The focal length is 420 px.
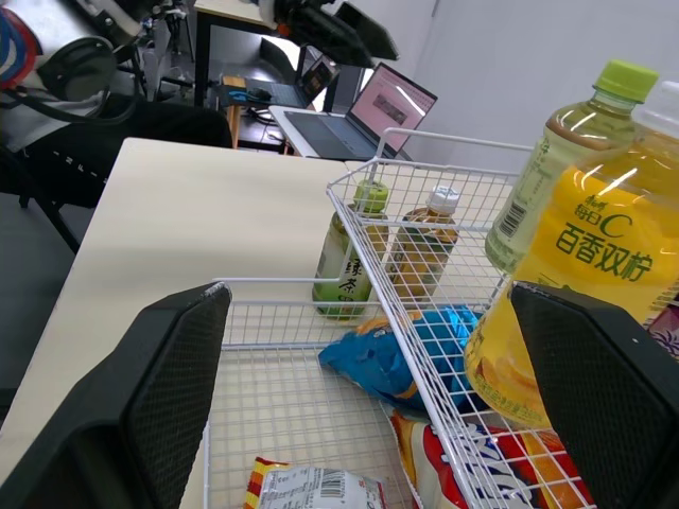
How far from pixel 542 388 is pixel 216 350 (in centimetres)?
7.2

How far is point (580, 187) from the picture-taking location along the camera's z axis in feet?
0.502

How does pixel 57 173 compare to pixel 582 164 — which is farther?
pixel 57 173

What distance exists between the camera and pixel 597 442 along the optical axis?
7.1 cm

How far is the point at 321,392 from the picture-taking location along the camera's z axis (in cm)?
35.8

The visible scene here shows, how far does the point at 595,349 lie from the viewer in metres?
0.072

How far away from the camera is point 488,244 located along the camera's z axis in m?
0.322

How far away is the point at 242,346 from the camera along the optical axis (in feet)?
1.251

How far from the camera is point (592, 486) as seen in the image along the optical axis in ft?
0.238

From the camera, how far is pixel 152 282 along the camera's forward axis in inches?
16.68

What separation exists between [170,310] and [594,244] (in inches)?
5.68

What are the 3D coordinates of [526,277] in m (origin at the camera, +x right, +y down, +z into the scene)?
(0.080, 0.010, 0.180)

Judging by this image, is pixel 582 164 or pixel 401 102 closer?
pixel 582 164

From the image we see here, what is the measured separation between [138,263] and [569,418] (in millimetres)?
447

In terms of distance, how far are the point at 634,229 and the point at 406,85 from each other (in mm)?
1164

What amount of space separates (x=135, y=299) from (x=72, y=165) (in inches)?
30.71

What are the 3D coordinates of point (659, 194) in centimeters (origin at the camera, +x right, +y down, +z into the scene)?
(10.7, -2.0, 13.9)

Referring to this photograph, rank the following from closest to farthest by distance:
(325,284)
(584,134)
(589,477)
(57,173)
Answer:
1. (589,477)
2. (584,134)
3. (325,284)
4. (57,173)

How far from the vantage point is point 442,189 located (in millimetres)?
405

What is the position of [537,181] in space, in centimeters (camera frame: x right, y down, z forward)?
(13.1, -4.9, 27.6)

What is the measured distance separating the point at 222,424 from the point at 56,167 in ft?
3.139

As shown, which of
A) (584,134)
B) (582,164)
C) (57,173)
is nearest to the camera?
(582,164)
